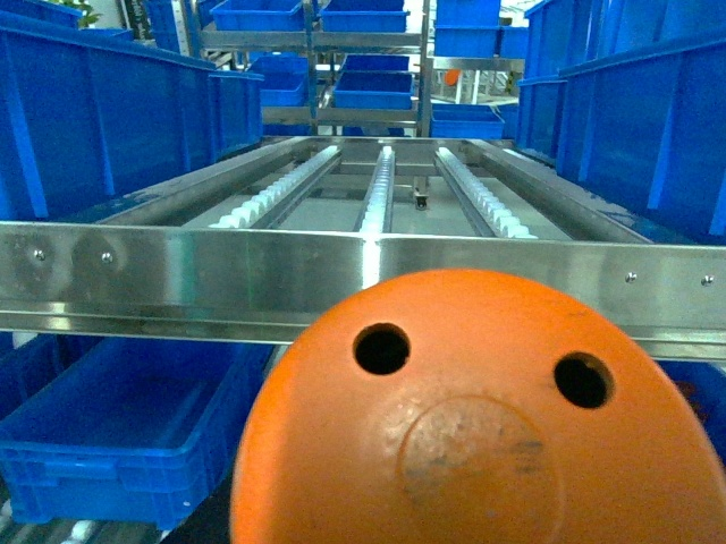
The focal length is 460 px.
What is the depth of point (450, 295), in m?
0.080
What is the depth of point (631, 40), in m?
0.734
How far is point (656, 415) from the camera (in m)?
0.065
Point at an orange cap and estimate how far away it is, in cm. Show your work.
Position in the image: (477, 431)
Edges: (254, 406), (687, 406)
Span in pixels = 687 - 254 = 433 px
True span: about 6.6 cm
Depth = focal length * true span / span in pixels = 460 * 6.6 / 433 = 7.0 cm
